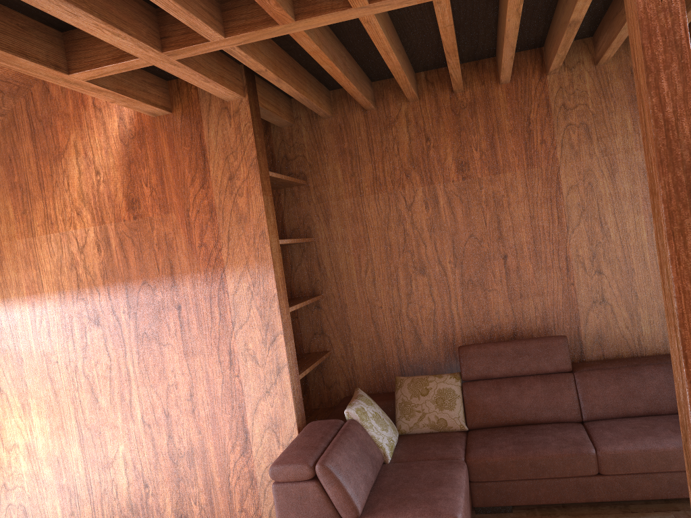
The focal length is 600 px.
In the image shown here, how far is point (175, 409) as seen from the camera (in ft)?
10.9

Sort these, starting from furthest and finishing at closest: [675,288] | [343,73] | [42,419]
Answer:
[42,419] > [343,73] > [675,288]

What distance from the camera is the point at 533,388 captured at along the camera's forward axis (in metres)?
3.40

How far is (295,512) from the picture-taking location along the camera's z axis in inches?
102

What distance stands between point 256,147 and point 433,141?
3.92 ft

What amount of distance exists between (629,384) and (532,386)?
51cm

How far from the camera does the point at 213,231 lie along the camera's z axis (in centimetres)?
320

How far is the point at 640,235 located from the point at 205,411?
8.86ft

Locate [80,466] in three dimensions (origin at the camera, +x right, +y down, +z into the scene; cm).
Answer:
(-159, 118, 346)

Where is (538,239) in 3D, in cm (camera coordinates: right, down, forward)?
(112, -14, 366)

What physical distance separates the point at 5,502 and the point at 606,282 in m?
3.83

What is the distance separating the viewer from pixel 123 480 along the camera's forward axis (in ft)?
11.2

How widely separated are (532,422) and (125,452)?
7.56 feet

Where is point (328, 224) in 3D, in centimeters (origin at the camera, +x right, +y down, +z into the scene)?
(-18, -25, 393)

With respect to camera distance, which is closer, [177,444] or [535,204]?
[177,444]

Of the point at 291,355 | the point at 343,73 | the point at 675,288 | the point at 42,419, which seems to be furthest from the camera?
the point at 42,419

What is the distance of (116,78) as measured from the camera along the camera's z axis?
108 inches

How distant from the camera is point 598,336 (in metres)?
3.61

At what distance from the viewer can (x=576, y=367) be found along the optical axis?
3485 mm

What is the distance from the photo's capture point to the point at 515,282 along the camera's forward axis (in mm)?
3699

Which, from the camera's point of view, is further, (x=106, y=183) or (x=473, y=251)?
(x=473, y=251)

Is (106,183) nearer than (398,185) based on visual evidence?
Yes

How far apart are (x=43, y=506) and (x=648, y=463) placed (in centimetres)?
334
